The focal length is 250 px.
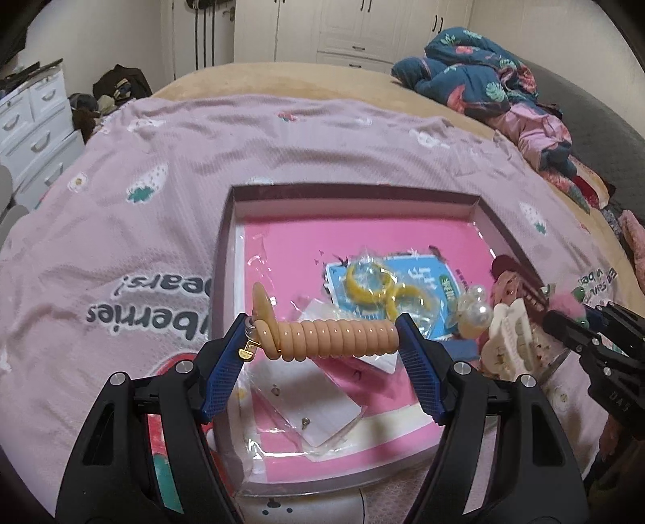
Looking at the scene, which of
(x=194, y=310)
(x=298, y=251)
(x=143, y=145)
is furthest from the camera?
(x=143, y=145)

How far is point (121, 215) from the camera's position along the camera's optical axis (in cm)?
20.2

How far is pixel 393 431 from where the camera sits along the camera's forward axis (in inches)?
5.06

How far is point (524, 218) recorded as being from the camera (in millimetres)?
306

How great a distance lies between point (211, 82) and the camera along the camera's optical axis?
0.687m

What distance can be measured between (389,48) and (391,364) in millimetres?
2793

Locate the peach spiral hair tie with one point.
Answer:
[335,335]

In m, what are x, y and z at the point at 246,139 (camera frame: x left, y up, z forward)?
(0.109, 0.168, 0.317)

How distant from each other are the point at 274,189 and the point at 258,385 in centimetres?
16.4

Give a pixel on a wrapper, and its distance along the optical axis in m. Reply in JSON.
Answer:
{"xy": [373, 282], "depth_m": 0.189}

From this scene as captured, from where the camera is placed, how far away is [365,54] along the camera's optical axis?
1837 mm

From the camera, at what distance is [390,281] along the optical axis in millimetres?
187

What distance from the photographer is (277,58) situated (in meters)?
1.793

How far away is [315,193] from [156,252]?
0.158m

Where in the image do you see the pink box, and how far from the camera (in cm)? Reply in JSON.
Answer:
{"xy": [480, 204], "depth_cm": 27.6}

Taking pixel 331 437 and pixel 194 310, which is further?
pixel 194 310

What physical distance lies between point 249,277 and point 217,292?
49 mm

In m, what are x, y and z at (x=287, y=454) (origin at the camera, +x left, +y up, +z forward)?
(0.021, -0.118, 0.112)

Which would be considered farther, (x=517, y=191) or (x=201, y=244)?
(x=517, y=191)

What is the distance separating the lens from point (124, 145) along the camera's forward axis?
0.298 m
